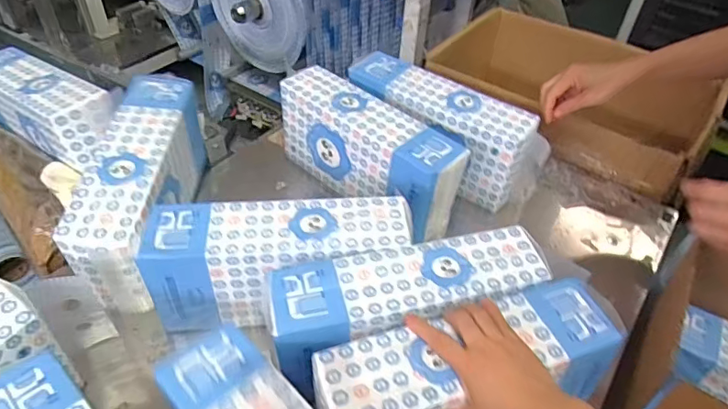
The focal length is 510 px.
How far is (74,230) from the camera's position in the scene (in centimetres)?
60.1

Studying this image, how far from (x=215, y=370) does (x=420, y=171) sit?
15.08 inches

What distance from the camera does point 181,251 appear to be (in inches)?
23.51

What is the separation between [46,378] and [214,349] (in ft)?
0.50

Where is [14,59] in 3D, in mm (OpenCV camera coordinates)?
(-598, -248, 873)

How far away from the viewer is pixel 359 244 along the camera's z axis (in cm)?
61.5

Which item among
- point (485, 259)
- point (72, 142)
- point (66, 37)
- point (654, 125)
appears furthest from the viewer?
point (66, 37)

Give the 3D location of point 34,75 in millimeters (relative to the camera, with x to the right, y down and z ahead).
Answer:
(-525, -205, 814)

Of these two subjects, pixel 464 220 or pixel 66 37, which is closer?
pixel 464 220

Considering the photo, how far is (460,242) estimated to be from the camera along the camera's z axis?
2.041 ft

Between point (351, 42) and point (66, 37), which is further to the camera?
point (66, 37)

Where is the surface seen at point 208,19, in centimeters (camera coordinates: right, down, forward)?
(-61.2, -72.7, 201.3)

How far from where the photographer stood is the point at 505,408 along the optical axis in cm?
44.6

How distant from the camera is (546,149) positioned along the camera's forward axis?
2.502ft

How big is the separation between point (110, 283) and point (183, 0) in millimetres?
1720

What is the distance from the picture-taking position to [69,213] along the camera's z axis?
61.6 centimetres

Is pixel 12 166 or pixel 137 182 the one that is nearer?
pixel 137 182

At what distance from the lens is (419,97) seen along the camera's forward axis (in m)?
0.84

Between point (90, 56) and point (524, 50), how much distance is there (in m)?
2.10

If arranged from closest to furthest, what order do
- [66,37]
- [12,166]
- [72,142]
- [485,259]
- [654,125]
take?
1. [485,259]
2. [72,142]
3. [12,166]
4. [654,125]
5. [66,37]

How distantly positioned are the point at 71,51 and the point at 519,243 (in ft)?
7.98

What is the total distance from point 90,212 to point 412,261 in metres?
0.39

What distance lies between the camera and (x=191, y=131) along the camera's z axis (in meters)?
0.80
